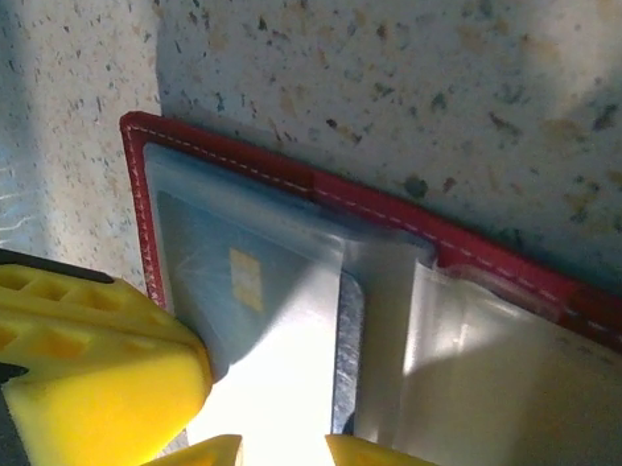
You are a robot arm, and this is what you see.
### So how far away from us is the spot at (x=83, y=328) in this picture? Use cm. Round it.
Roughly 10 centimeters.

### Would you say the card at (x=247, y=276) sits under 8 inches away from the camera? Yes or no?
Yes.

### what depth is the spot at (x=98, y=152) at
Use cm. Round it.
Close to 15 centimeters.

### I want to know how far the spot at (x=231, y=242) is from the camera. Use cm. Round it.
Somewhere near 9 centimeters.

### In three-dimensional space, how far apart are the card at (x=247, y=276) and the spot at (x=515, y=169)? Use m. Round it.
Best guess: 0.05 meters.

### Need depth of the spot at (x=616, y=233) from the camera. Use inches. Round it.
2 inches from the camera.

